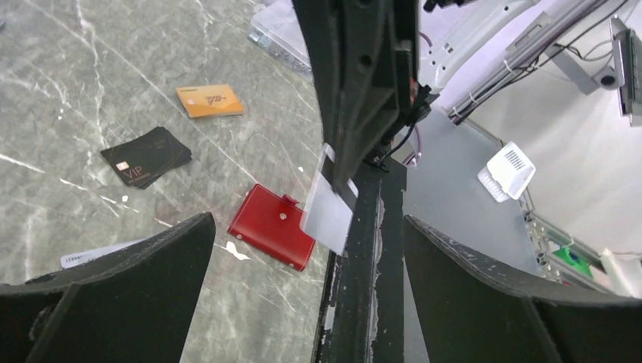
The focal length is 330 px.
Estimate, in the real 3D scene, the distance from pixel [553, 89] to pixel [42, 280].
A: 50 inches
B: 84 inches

A: 50 inches

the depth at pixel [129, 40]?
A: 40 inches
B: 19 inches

B: 19 inches

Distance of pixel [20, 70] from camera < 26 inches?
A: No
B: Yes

B: Yes

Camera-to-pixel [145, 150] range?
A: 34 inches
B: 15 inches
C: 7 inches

B: 15 inches

